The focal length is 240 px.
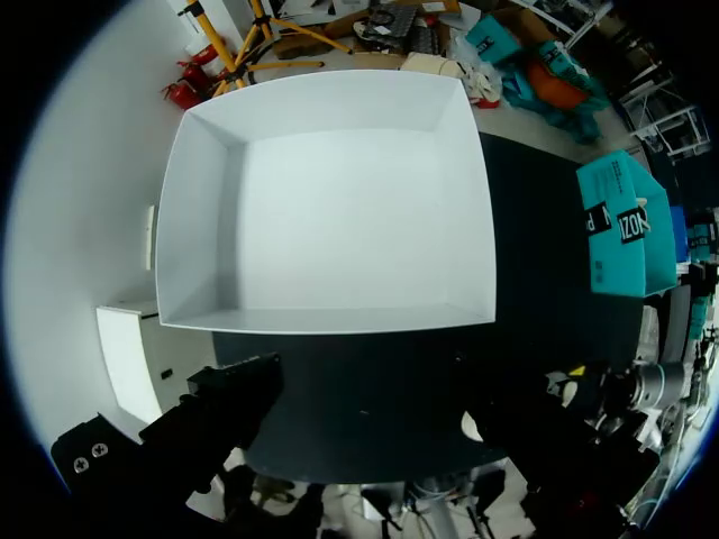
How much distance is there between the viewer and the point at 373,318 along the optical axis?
27.0 cm

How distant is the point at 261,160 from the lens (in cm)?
33.7

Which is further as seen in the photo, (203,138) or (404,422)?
(404,422)

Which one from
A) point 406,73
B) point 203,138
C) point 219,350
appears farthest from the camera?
point 219,350

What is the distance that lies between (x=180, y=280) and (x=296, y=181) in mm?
227

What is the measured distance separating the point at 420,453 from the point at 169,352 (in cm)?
109.6

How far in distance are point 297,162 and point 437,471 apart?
641 mm

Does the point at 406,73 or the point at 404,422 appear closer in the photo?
the point at 406,73

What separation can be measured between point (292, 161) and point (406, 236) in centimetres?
21.8

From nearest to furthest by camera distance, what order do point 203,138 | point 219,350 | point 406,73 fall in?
point 406,73
point 203,138
point 219,350

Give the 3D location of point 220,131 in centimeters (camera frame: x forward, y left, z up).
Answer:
(28.0, 23.8, 23.5)

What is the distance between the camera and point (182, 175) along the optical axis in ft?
0.760

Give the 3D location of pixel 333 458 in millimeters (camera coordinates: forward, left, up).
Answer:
(348, 63, -345)

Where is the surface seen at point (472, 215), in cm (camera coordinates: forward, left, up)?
(24.2, -11.9, 6.8)

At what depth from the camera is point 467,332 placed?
347 millimetres

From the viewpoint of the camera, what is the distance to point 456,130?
24.8 cm

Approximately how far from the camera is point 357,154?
339 millimetres

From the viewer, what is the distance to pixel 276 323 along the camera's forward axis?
0.240 m

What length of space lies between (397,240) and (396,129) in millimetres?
191

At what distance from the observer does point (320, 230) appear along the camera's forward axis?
34.1 cm

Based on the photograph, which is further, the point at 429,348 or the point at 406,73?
the point at 429,348

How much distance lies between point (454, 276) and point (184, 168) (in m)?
0.411

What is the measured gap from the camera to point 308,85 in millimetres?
218
